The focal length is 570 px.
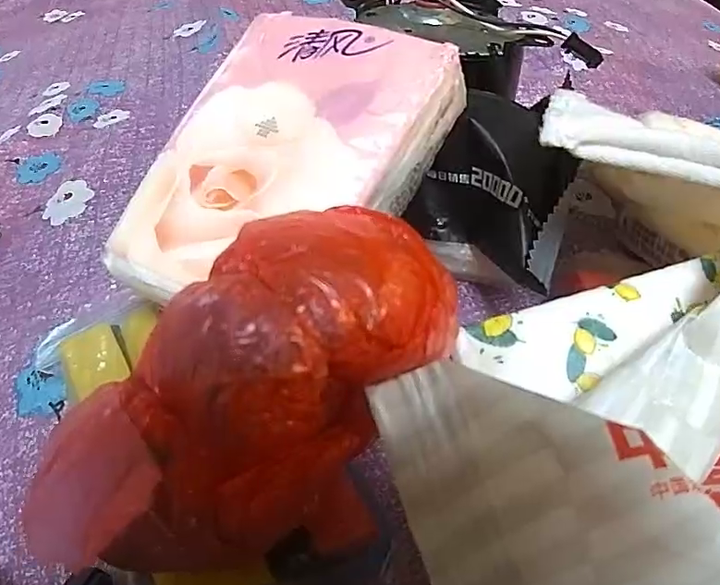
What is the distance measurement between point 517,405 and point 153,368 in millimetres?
48

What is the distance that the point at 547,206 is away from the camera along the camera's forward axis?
0.444 feet

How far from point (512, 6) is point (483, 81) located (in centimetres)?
26.2

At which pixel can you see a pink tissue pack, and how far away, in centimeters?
(289,145), 11.3 centimeters

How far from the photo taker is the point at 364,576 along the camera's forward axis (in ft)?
0.335

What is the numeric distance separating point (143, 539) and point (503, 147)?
115mm

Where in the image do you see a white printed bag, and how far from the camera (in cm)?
(640, 523), 5.2 cm

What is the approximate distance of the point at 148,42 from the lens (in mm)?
322

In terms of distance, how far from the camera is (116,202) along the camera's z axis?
0.643 feet

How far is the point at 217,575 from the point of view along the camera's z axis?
8.4cm

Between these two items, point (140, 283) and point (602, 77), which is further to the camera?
point (602, 77)

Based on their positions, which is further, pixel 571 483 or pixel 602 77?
pixel 602 77

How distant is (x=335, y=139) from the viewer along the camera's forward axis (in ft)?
0.366

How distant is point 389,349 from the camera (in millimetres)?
74

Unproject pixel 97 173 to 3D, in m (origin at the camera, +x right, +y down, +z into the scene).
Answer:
(-0.105, -0.053, 0.212)

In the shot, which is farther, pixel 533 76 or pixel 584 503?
pixel 533 76

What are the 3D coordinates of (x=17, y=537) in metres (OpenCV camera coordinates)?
(-0.083, 0.054, 0.108)

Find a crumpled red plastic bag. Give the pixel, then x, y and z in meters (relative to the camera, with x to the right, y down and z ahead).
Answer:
(269, 385), at (-0.011, 0.011, 0.068)

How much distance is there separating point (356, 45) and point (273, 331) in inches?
3.11

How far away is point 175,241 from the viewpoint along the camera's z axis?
111mm
